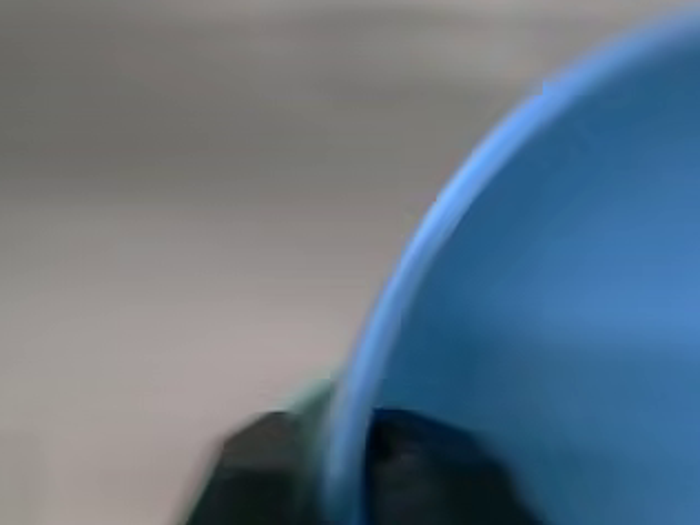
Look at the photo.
the point at (510, 408) range from camera	115 millimeters
depth to the point at (546, 291)	111 millimeters
depth to the point at (255, 16)	301 millimeters
farther of the point at (7, 486) and the point at (435, 517)	The point at (7, 486)
depth to the point at (162, 27)	288 millimeters
depth at the point at (284, 120)	282 millimeters
